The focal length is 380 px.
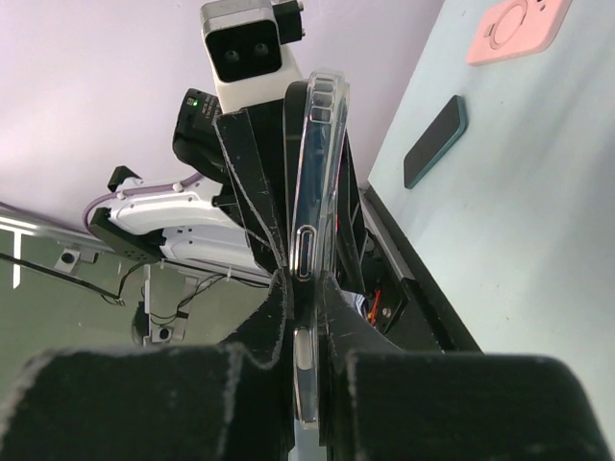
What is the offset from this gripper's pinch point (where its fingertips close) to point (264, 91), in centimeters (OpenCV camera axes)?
(-2.9, -10.8, 9.4)

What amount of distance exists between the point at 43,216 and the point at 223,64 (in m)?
0.82

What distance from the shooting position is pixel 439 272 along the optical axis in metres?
0.46

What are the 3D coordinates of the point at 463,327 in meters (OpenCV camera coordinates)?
(0.160, 0.099, 0.395)

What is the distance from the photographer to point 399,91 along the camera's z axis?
2.497 feet

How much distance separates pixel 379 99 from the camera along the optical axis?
0.77 m

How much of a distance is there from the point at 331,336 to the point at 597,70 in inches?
14.63

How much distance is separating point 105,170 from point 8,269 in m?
0.34

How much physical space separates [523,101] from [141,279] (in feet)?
2.80

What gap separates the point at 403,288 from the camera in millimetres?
519

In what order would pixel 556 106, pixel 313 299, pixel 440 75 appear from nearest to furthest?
1. pixel 313 299
2. pixel 556 106
3. pixel 440 75

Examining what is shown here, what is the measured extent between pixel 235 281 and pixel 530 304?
74.6cm

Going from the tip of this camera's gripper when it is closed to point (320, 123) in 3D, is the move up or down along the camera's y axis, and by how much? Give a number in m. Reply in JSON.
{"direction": "up", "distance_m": 0.053}

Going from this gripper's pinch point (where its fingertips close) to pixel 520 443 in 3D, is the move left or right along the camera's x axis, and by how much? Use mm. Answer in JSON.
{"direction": "right", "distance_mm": 18}

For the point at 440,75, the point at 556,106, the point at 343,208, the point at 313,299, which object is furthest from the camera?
the point at 440,75

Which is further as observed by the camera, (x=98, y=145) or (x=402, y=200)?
(x=98, y=145)

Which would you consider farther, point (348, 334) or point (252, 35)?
point (252, 35)

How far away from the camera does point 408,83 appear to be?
756 millimetres

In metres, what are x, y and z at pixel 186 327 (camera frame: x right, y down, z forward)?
(-0.335, 0.253, 1.005)

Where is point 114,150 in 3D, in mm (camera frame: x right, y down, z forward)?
(-408, -171, 772)

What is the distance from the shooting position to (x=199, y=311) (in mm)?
990

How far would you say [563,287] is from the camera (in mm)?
292

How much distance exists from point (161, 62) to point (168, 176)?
0.738 ft

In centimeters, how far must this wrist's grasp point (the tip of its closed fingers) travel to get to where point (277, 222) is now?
6.5

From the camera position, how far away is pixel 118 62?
0.69m

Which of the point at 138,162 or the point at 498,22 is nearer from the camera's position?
the point at 498,22

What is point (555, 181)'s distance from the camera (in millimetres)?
326
